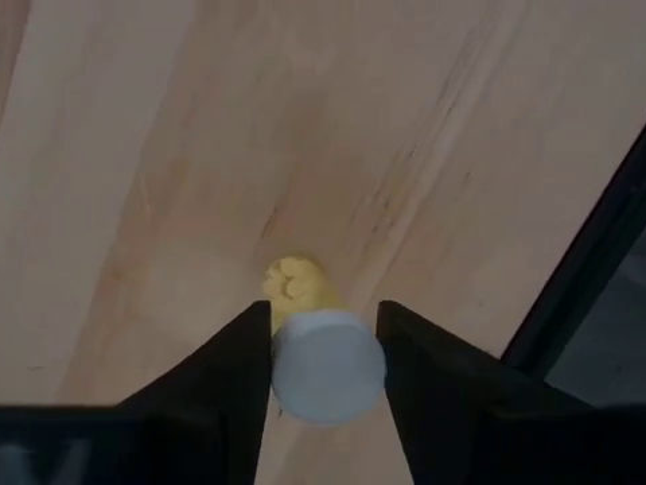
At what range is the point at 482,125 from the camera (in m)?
0.151

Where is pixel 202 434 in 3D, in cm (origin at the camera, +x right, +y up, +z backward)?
(-1.4, -2.2, -4.8)

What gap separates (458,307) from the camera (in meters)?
0.167

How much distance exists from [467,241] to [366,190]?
42mm

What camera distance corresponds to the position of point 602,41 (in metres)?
0.148

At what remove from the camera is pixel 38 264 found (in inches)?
5.76

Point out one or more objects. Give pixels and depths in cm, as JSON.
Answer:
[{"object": "white-capped bottle", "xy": [326, 368], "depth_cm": 9.7}]

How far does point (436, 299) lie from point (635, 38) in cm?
10.7

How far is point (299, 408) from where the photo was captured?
98mm

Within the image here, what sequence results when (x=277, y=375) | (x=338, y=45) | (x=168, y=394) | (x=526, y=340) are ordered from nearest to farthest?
(x=168, y=394)
(x=277, y=375)
(x=338, y=45)
(x=526, y=340)

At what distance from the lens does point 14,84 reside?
0.131m

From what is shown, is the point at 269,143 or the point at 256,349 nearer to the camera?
the point at 256,349

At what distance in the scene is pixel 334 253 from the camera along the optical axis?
157mm

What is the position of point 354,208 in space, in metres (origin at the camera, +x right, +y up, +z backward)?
(0.011, 0.012, -0.153)

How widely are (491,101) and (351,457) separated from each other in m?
0.146

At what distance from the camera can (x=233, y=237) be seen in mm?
152

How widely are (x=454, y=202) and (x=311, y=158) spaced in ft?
0.173

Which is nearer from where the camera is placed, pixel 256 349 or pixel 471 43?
pixel 256 349
